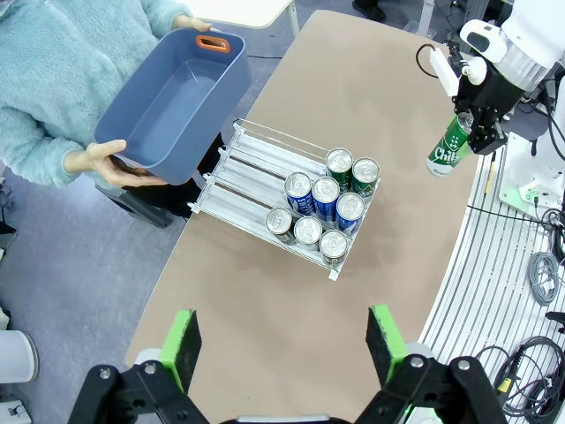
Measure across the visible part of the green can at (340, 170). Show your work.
Real span: about 4.4 cm
Edge pixels: (327, 170), (350, 170)
Span in the image = 350 - 327 = 23 px
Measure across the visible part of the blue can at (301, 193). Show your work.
Real span: about 4.3 cm
Edge pixels: (287, 195), (311, 192)
Span in the image = sqrt((311 - 287)^2 + (195 - 192)^2) = 24 px
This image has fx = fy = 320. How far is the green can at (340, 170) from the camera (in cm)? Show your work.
Distance from the camera = focal length * real span / span in the image = 320 * 4.4 / 23 = 61.2 cm
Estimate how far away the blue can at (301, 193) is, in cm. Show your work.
Distance from the camera = focal length * real span / span in the image = 320 * 4.3 / 24 = 57.3 cm
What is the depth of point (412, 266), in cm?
64.7
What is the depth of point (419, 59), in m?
0.784
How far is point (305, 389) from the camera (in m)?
0.612
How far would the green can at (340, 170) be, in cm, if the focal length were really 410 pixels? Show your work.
Distance from the camera = focal length * real span / span in the image = 410 * 4.4 / 23 = 78.4 cm
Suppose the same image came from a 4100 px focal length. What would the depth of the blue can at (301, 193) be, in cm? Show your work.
Distance from the camera = focal length * real span / span in the image = 4100 * 4.3 / 24 = 734.6 cm
